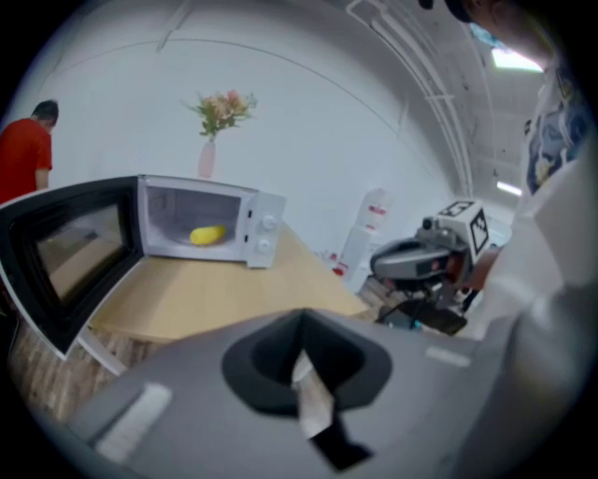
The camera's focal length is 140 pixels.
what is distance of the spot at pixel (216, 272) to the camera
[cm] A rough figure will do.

approximately 38 centimetres

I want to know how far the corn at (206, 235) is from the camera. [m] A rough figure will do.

approximately 0.38 metres

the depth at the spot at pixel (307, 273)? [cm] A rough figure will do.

approximately 52 centimetres

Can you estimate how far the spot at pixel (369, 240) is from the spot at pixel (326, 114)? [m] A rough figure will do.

approximately 1.29 metres

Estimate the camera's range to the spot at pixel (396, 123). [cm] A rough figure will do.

approximately 129 centimetres

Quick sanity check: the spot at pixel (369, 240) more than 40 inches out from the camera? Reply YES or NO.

YES

